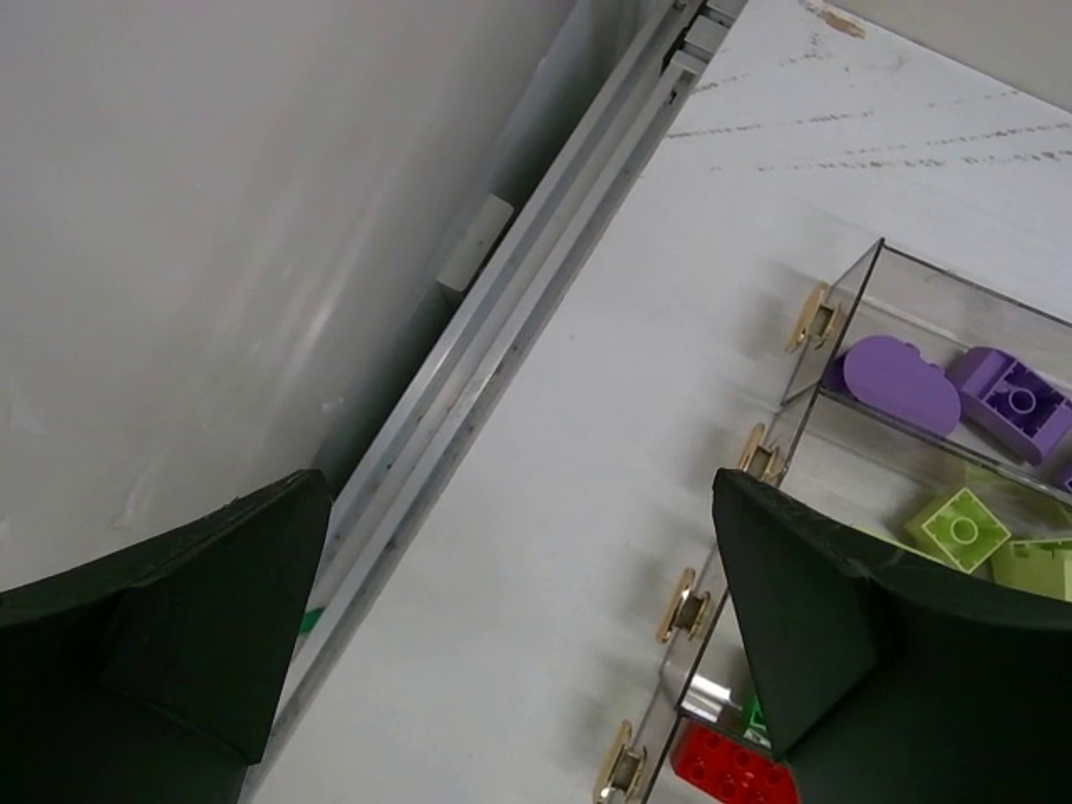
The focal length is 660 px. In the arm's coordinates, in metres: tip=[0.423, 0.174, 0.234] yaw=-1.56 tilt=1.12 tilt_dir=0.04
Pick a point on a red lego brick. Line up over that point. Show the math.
Red lego brick: pixel (709, 761)
Where the gripper would land: (551, 529)
Error right in the image ≈ 0.077 m
Error up in the image ≈ -0.114 m
Image right, in the arm's axes = (cos(yaw), sin(yaw)) = (cos(-1.56), sin(-1.56)) = (0.011, -1.000)
Image up, in the arm's axes = (-sin(yaw), cos(yaw)) = (1.000, 0.011)
Move = error right × image right + error up × image up = 0.077 × (0.011, -1.000) + (-0.114) × (1.000, 0.011) = (-0.113, -0.078) m
Goal = tip + move = (0.423, 0.174) + (-0.113, -0.078) = (0.310, 0.096) m
Length of the move = √((-0.113)² + (-0.078)²) = 0.137 m
Lined up before the move (within 0.02 m)? 0.137 ≥ 0.02, so no
